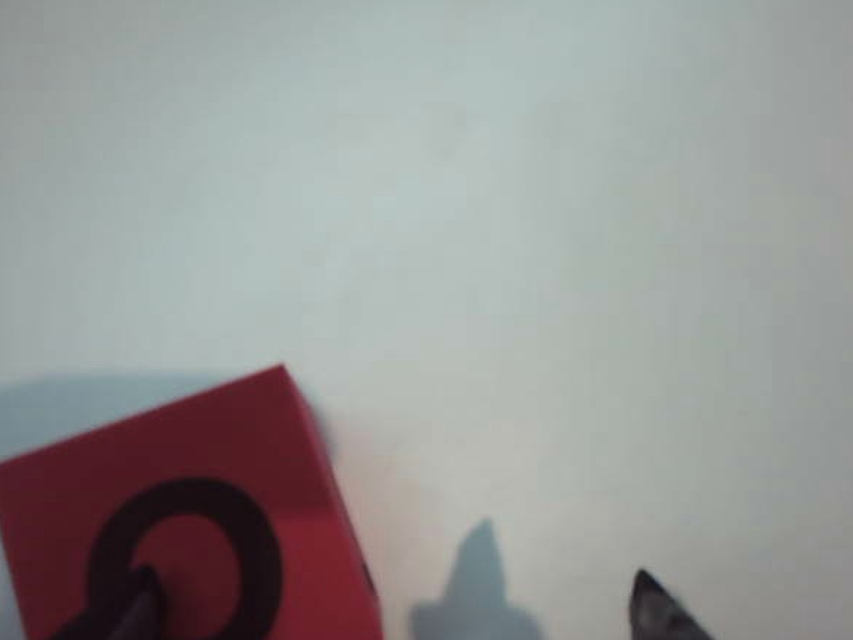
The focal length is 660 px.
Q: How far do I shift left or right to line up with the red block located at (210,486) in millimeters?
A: It's 31 mm to the left.
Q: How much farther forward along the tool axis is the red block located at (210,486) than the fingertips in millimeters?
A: 17 mm along the approach axis.
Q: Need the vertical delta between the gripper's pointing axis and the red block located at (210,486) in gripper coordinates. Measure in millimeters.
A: Just 4 mm up.
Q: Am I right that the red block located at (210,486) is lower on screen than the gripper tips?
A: No.
